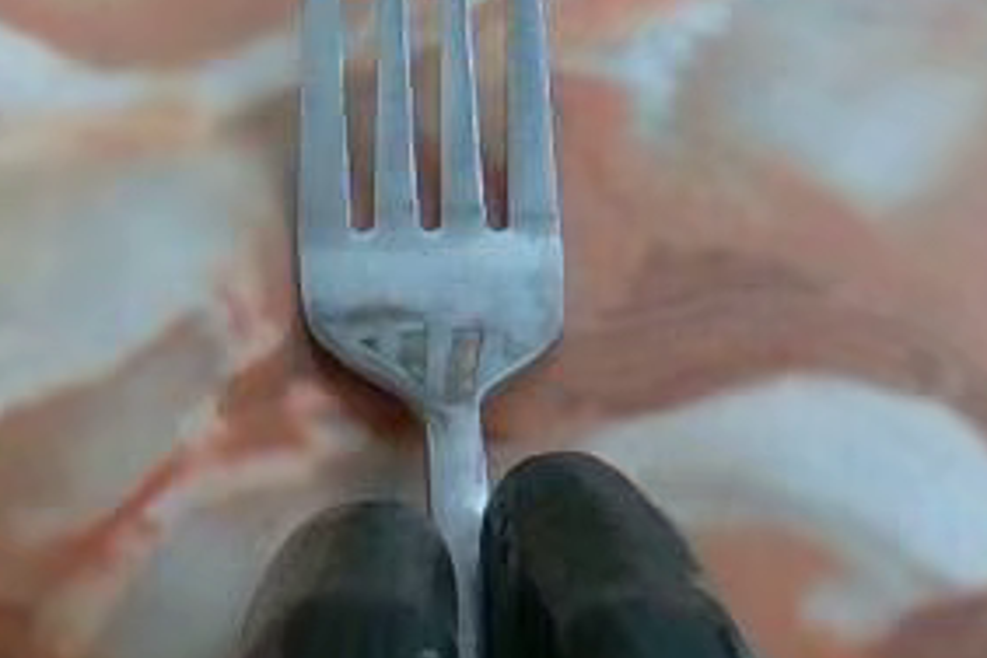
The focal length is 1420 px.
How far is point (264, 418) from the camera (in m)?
0.121
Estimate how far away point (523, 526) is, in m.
0.101
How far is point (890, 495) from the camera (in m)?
0.117
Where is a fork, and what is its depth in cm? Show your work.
Pixel: (435, 313)
Endpoints: (306, 311), (561, 311)
Span in pixels = 561 - 306 = 255 px
Real span ~ 2.3 cm
Depth = focal length * real span / span in pixels = 1420 * 2.3 / 255 = 12.8 cm
